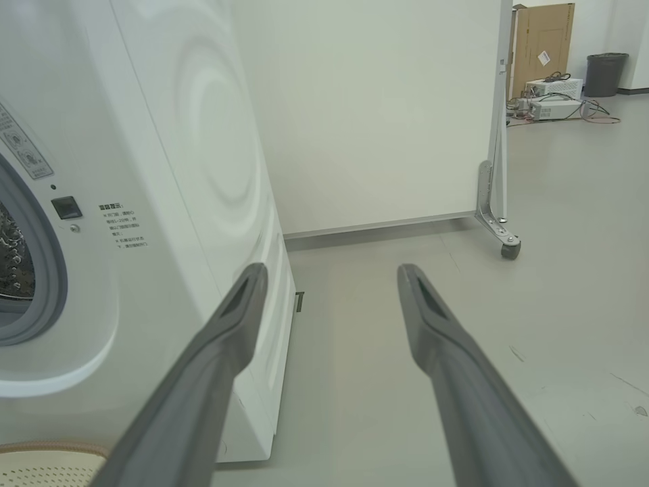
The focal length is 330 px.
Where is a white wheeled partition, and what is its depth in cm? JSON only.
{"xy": [499, 170], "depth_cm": 107.0}
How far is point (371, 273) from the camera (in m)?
1.051
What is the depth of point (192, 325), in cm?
37.9
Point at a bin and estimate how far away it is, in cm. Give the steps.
Location: (604, 70)
Edges: (586, 72), (621, 77)
Size in pixels = sqrt((621 - 586)^2 + (77 - 72)^2) = 35 px
Physical size ≈ 39.1 cm
Distance = focal length * physical size / size in pixels = 330 * 39.1 / 35 = 368.7 cm
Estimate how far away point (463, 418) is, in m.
0.066
